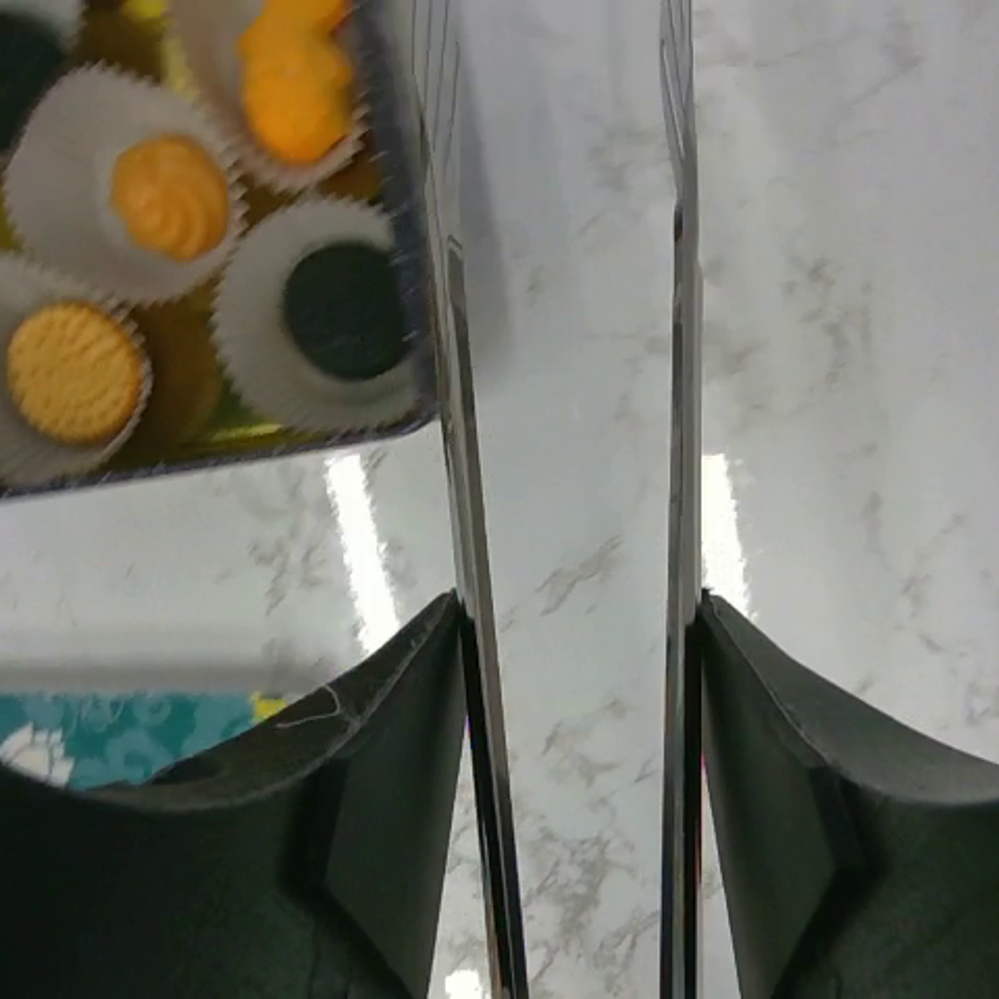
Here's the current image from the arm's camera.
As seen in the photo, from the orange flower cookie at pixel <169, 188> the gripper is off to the right.
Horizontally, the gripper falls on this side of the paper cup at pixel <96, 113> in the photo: right
